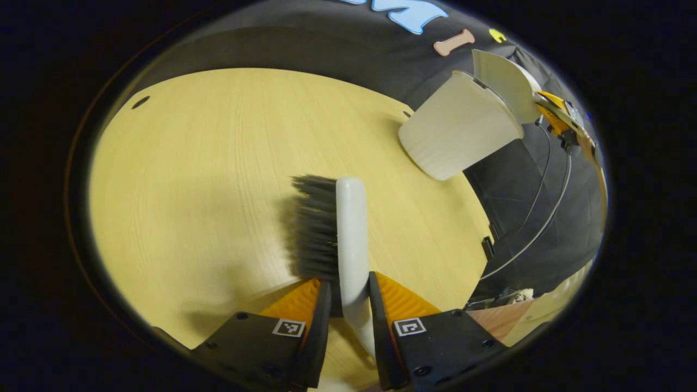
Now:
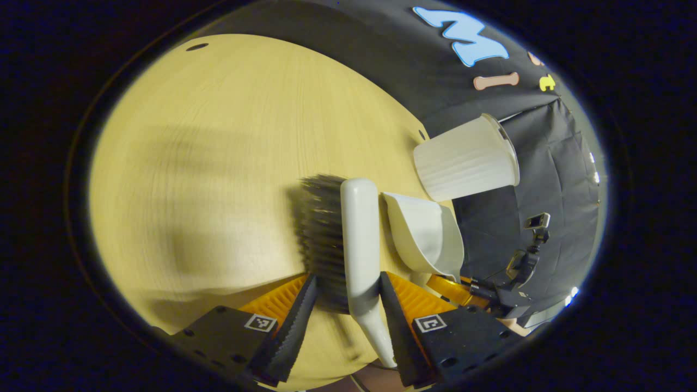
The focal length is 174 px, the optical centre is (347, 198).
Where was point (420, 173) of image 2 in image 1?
[412, 154]
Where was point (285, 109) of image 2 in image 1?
[226, 132]
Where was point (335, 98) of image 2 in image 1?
[285, 104]
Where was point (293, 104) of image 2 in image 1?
[235, 124]
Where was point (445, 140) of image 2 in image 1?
[426, 110]
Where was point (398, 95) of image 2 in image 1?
[367, 83]
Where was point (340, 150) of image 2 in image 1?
[294, 153]
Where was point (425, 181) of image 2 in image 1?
[419, 161]
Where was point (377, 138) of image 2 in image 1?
[346, 129]
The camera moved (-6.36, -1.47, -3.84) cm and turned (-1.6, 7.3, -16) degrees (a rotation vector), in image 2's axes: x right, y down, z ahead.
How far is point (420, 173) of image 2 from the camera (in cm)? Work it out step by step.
Same point in image 1: (412, 154)
Lens distortion: too large to triangulate
Depth by eye ≈ 45.3 cm
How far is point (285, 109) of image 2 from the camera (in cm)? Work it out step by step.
Same point in image 1: (226, 132)
Lens distortion: too large to triangulate
Depth by eye ≈ 18.9 cm
